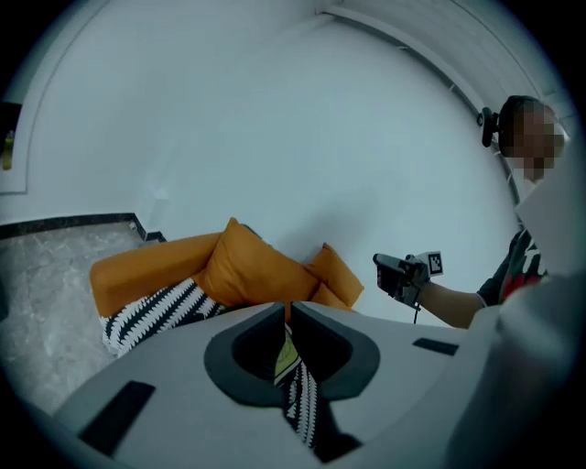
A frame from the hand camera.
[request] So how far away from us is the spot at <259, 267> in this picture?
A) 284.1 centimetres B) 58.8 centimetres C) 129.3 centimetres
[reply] B)
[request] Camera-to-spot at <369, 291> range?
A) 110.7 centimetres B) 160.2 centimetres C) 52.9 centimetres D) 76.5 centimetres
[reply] D)
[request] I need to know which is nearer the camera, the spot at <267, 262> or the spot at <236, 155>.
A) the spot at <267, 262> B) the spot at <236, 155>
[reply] A)
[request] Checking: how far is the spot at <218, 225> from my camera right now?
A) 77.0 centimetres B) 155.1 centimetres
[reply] A)
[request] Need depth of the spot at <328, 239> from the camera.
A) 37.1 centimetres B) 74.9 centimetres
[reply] B)
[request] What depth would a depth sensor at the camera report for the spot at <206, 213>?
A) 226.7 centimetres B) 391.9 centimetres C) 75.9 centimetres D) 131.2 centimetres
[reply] C)
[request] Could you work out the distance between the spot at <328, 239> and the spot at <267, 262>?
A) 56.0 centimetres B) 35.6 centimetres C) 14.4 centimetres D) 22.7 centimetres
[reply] B)
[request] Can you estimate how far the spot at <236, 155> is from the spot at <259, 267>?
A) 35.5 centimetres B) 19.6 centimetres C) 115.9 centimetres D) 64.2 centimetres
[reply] D)
